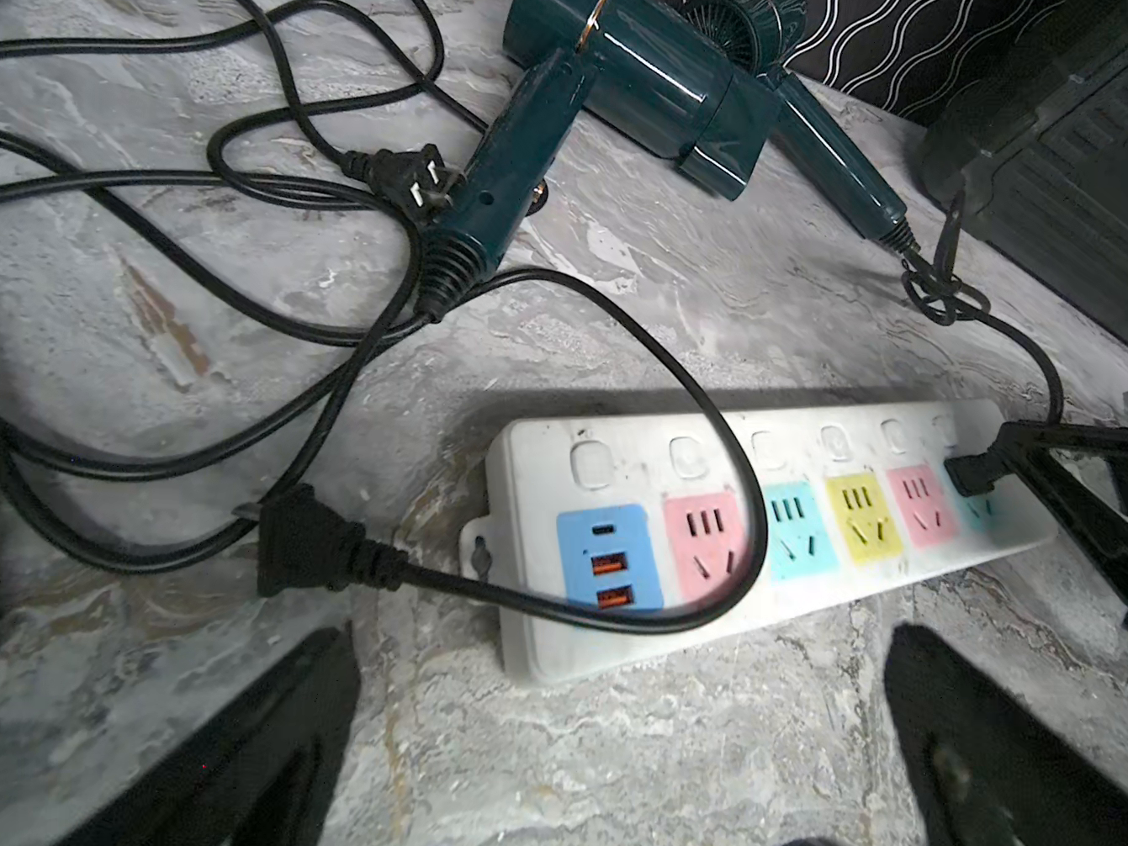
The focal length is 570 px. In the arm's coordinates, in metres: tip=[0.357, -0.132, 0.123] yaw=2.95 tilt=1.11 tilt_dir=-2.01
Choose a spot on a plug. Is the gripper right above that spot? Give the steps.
Plug: at (973, 473)
Going straight down, the gripper lands at: (467, 699)
Error right in the picture ≈ 0.229 m
Error up in the picture ≈ 0.093 m
Picture right, in the arm's axes = (cos(yaw), sin(yaw)) = (cos(2.95), sin(2.95)) = (-0.982, 0.190)
Picture up, in the arm's axes = (-sin(yaw), cos(yaw)) = (-0.190, -0.982)
Move = error right × picture right + error up × picture up = 0.229 × (-0.982, 0.190) + 0.093 × (-0.190, -0.982) = (-0.243, -0.048) m
New position = tip + move = (0.357, -0.132) + (-0.243, -0.048) = (0.114, -0.180) m
Distance to move = √((-0.243)² + (-0.048)²) = 0.248 m
Lined up (within 0.02 m)? 0.248 ≥ 0.02, so no
